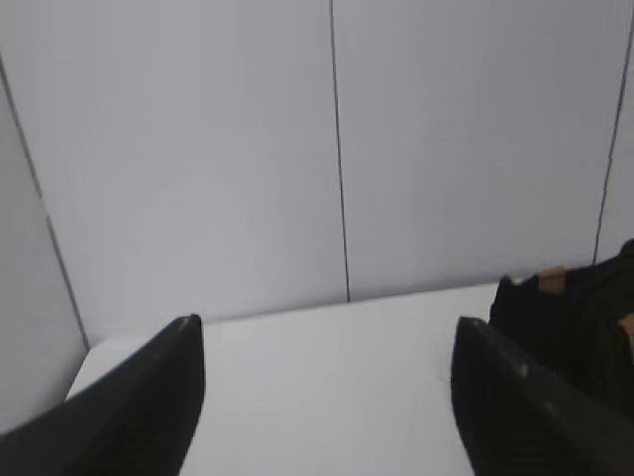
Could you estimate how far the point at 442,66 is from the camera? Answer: It's roughly 631 millimetres from the lens.
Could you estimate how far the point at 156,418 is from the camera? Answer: It's roughly 91 millimetres from the lens.
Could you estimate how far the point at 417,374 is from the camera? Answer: It's roughly 583 millimetres from the lens.
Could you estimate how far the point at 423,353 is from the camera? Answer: It's roughly 615 millimetres from the lens.
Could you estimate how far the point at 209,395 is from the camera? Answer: It's roughly 581 millimetres from the lens.
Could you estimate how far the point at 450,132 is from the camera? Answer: It's roughly 672 millimetres from the lens.
